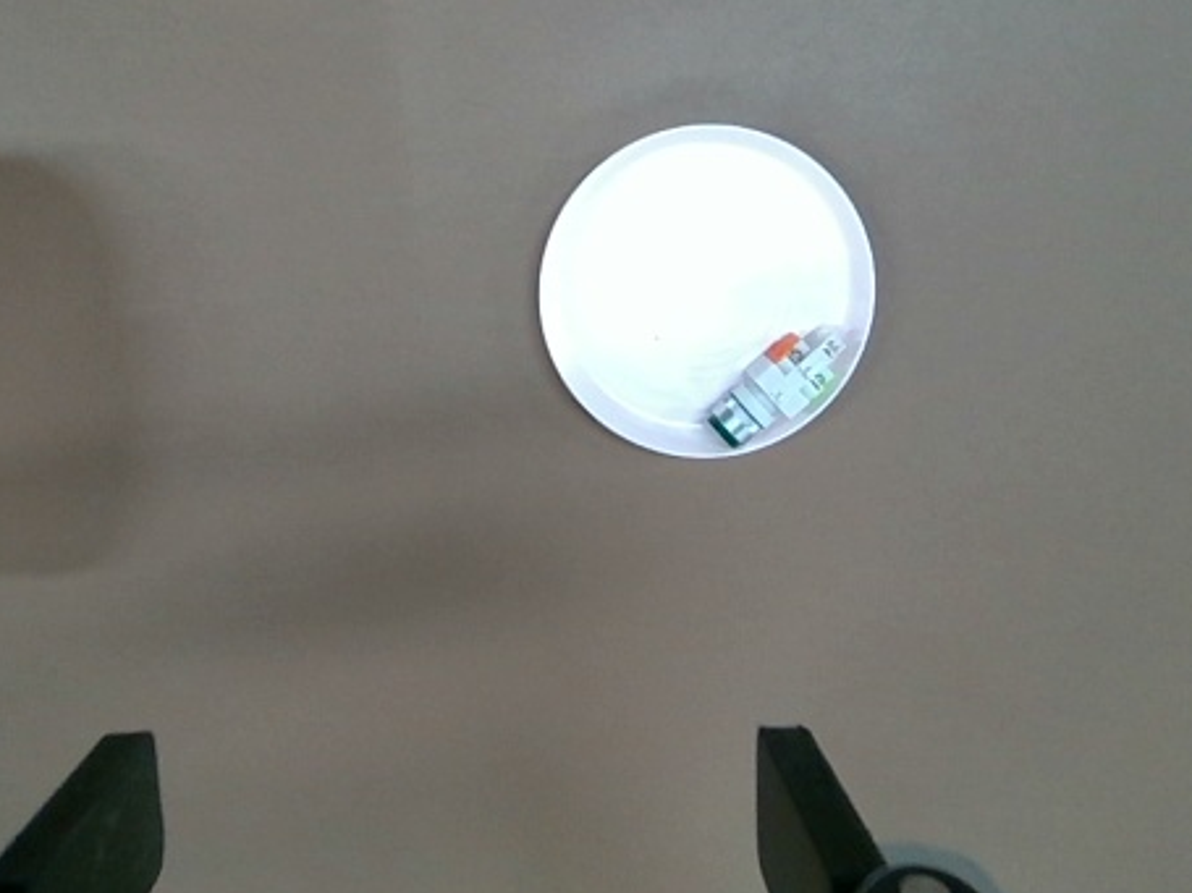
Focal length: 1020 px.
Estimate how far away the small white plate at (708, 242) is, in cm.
56.4
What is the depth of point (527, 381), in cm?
59.2
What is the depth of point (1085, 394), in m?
0.572
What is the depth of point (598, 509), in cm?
60.1
